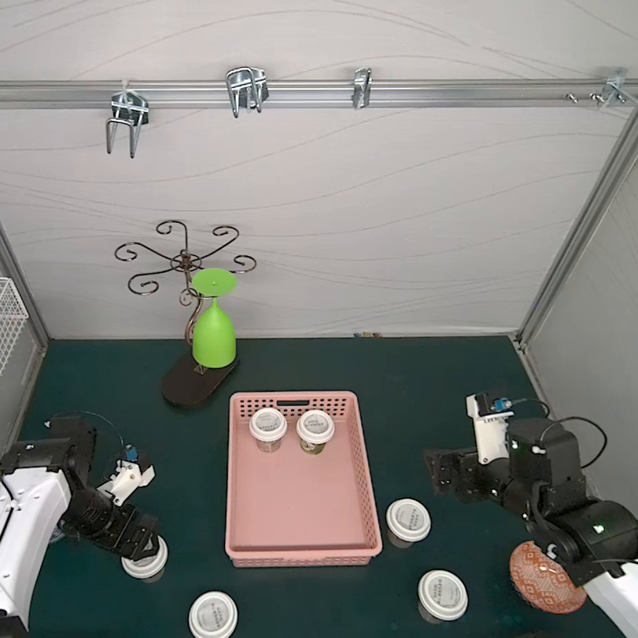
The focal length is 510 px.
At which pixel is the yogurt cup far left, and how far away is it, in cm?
(269, 425), 99.2 cm
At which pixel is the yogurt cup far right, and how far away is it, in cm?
(315, 427), 99.7 cm
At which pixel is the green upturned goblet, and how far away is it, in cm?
(215, 351), 93.1 cm
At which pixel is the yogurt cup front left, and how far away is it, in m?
(212, 618), 0.765 m
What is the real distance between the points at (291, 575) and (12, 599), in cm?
55.5
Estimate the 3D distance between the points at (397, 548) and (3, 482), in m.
0.65
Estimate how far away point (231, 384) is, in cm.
115.4
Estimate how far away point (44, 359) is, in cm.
121.3
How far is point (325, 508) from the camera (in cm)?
94.8
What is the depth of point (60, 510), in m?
0.56
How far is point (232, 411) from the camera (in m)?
1.00
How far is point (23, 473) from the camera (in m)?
0.55
